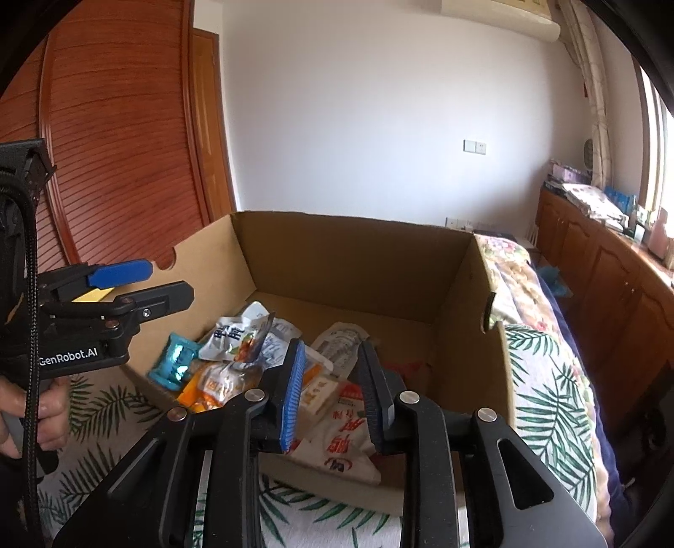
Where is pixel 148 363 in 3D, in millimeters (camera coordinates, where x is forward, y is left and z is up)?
(207, 185, -85)

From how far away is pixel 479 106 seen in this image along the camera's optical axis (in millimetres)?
1237

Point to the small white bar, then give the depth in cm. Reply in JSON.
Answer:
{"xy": [318, 390], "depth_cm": 18.9}

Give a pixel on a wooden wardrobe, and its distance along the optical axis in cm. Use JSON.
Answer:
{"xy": [118, 168], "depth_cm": 61.2}

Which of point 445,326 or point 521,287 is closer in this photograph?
point 445,326

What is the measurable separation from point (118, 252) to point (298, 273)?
785 millimetres

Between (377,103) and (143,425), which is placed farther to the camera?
(377,103)

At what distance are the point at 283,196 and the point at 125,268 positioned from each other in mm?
1990

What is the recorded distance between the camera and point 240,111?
5.514 ft

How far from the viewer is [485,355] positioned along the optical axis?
0.13m

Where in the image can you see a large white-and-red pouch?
[341,446]

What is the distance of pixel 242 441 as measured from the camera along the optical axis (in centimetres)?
5.5

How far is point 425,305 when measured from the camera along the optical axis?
0.28 meters

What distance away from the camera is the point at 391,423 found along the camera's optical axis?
0.07m

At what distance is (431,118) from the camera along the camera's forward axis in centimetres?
139.7

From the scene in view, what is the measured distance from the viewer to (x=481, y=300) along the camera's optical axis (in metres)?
0.16

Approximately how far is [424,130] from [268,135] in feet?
3.80

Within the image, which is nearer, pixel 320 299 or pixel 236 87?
pixel 320 299

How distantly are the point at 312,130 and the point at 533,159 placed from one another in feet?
5.39

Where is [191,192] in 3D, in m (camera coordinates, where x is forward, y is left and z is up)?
(1.006, 0.620, 0.391)
